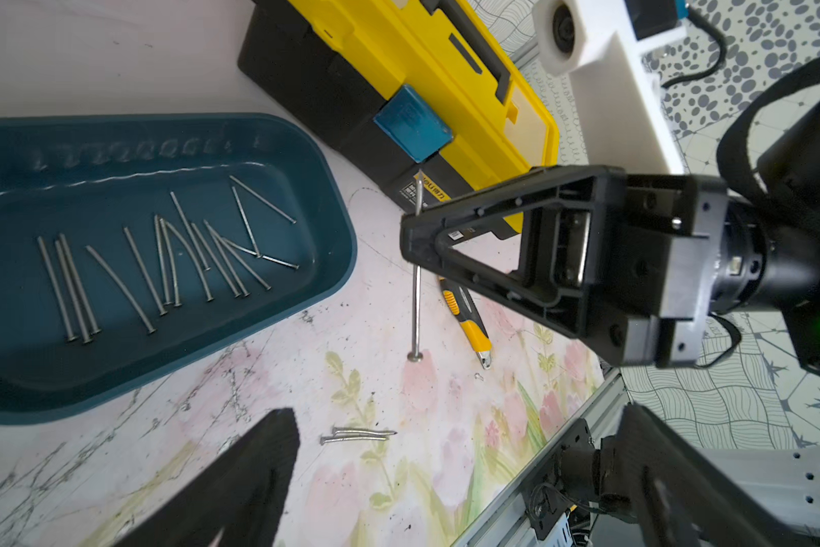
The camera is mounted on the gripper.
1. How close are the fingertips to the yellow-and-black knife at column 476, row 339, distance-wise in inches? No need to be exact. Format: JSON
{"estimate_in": 16}
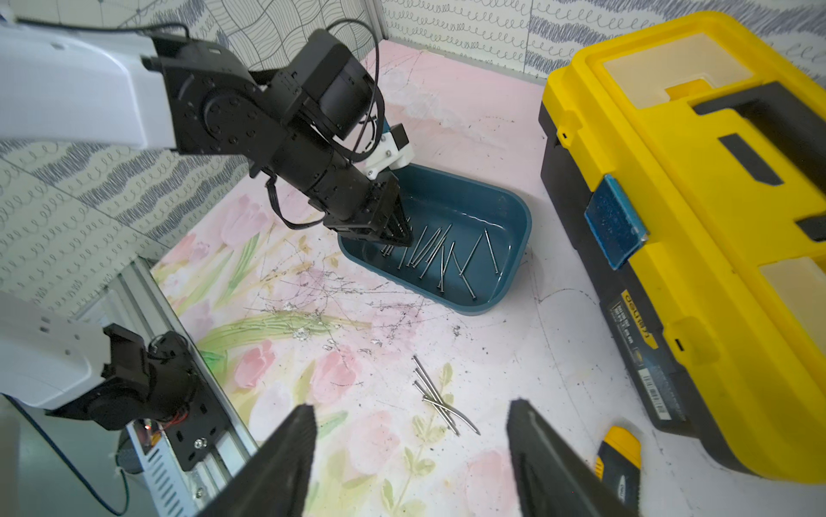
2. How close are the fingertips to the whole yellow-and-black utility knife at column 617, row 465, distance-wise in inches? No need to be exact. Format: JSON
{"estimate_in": 12}
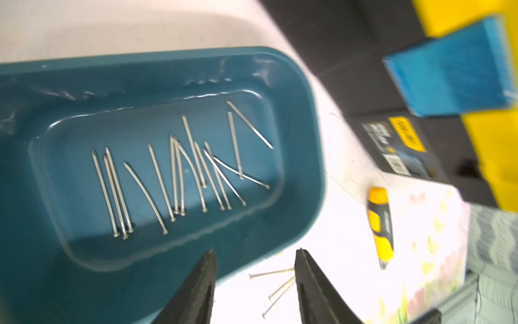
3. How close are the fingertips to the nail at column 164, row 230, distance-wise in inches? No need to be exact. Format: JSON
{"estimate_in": 5}
